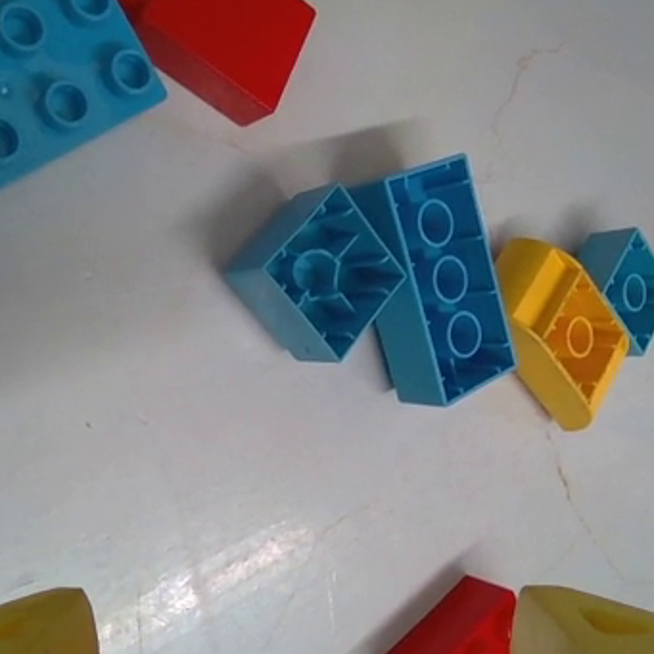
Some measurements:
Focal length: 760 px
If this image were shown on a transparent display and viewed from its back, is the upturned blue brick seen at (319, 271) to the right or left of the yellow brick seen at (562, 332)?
Right.

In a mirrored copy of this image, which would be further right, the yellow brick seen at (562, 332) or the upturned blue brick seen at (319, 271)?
The upturned blue brick.

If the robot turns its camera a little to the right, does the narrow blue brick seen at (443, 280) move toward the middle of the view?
Yes.

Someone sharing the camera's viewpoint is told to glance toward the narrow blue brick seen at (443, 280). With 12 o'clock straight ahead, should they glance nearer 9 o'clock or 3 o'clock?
3 o'clock.

